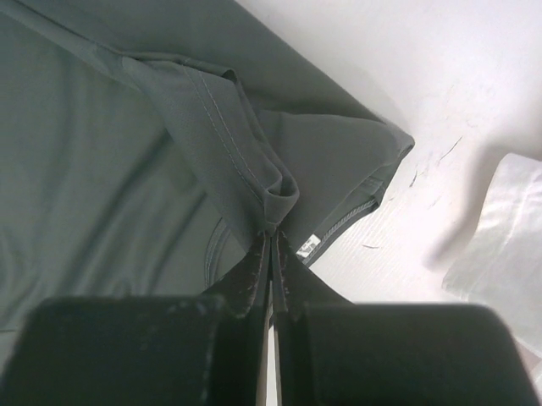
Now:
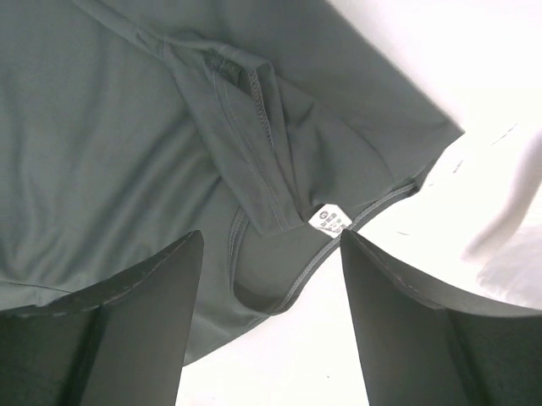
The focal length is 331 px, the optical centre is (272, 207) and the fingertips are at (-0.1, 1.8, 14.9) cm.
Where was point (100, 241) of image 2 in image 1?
[78, 281]
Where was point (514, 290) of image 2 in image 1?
[475, 292]
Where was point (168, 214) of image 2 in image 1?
[145, 248]
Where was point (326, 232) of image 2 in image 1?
[298, 252]
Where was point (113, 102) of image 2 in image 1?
[84, 139]
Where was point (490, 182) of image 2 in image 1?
[445, 191]
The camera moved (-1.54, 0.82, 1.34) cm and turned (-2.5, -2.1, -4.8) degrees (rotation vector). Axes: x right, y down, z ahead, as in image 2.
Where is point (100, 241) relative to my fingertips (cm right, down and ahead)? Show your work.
Same point in image 1: (78, 281)
Lens distortion: small
With the camera's turn undone = (78, 281) rotated by (2.5, 2.1, 4.8) degrees = (91, 249)
Parallax in x = 91 − 100 = -9 px, too small to triangulate
Depth ≈ 26.6 cm
Right of the camera = (x − centre x) × depth / focal length = (100 − 272) × 26.6 / 331 = -13.8 cm
Down from the camera = (y − centre y) × depth / focal length = (241 − 207) × 26.6 / 331 = 2.7 cm
Offset = (right, down, depth) − fingertips = (-13.8, 2.7, 26.6) − (-0.1, 1.8, 14.9) = (-13.7, 0.9, 11.7) cm
Is that point where the fingertips would close? no
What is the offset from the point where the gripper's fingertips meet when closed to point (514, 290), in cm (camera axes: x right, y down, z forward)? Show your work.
Same point in image 1: (475, 292)
Lens distortion: small
With the camera's turn undone = (475, 292) rotated by (2.5, 2.1, 4.8) degrees = (482, 296)
Parallax in x = 482 − 514 = -32 px
Pixels from centre = 482 − 272 = 210 px
Depth = (focal length × move right − pixels from centre × move ahead) / parallax = (331 × (-1.54) − 210 × 1.34) / (-32) = (-509.74 − 281.4) / (-32) = -791.14 / (-32) = 24.7 cm
Right of the camera ≈ 18.3 cm
Down from the camera ≈ 6.3 cm
Offset = (right, down, depth) − fingertips = (18.3, 6.3, 24.7) − (-0.1, 1.8, 14.9) = (18.4, 4.5, 9.8) cm
Is that point where the fingertips would close? no
